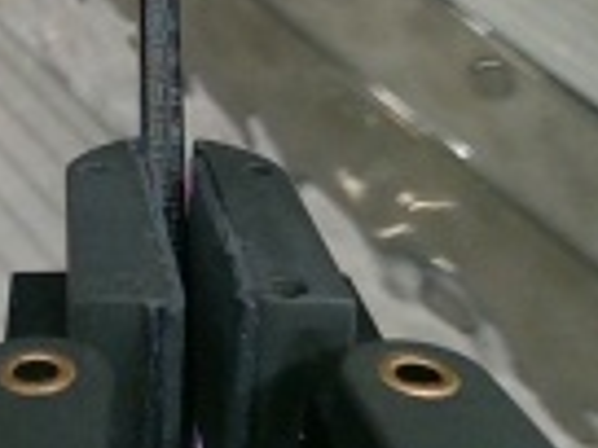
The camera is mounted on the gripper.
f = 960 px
Q1. Depth reading at pixel (371, 68)? Reply in plain English.
A1. In camera coordinates, pixel (371, 68) has a depth of 22.5 cm.

Q2. Find the distance between pixel (283, 419) and the camera. Reply in plain English.
A2. The scene depth at pixel (283, 419) is 8.1 cm.

Q3. Could you tell me how far apart pixel (481, 230) and pixel (274, 199) really are? Reply in plain English.
A3. Straight-line distance, pixel (481, 230) to pixel (274, 199): 9.6 cm.

